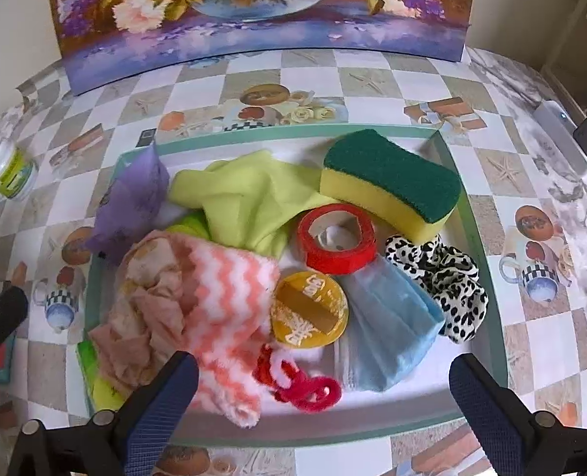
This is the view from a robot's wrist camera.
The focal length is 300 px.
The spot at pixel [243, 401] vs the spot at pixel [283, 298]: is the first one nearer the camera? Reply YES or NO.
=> YES
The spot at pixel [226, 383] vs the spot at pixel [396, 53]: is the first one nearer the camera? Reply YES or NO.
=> YES
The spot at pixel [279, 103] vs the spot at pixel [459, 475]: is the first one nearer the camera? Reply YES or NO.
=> NO
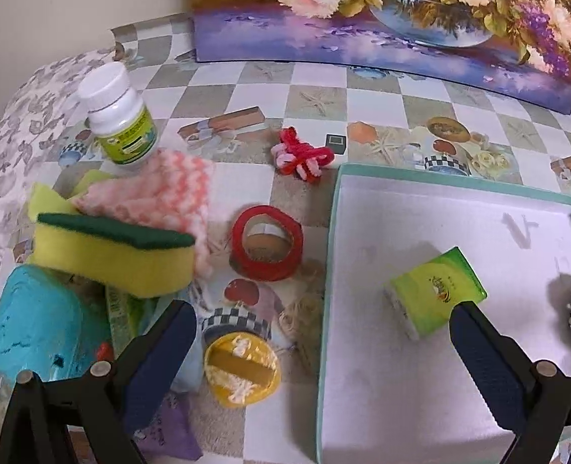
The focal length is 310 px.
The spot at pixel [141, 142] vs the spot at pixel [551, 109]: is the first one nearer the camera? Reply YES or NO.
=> YES
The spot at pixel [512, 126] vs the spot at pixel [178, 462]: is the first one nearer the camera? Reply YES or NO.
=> NO
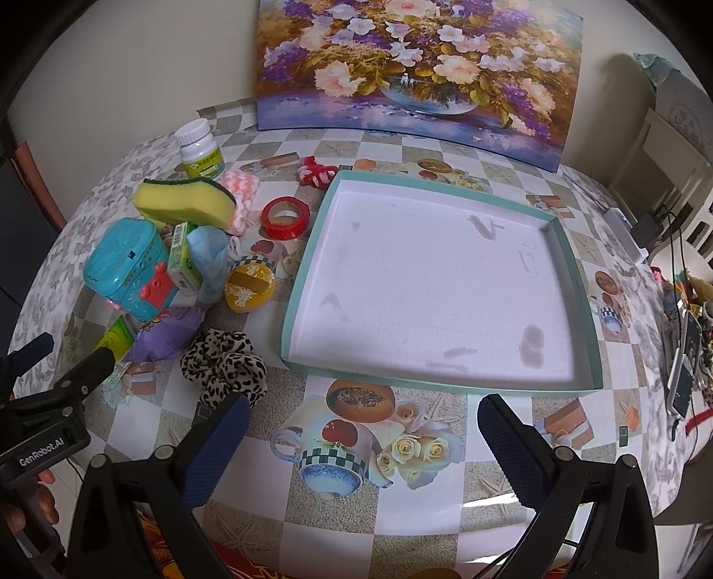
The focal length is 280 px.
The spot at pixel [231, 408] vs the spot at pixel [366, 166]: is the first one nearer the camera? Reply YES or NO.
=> YES
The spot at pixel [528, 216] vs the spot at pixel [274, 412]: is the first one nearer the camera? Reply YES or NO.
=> NO
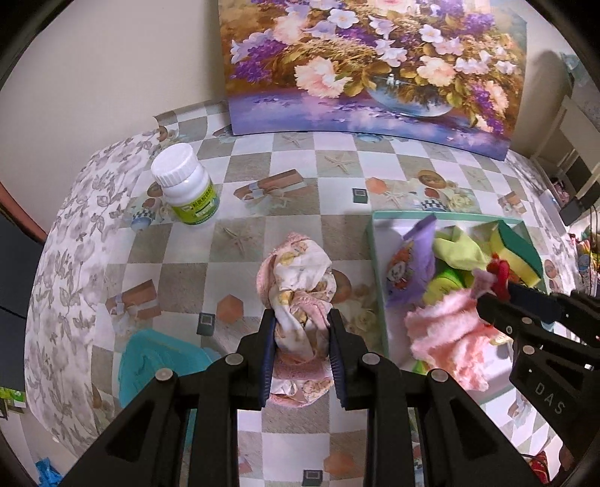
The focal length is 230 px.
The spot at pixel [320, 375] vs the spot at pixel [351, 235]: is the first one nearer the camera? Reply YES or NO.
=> YES
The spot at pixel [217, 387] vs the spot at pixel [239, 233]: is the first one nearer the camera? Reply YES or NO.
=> YES
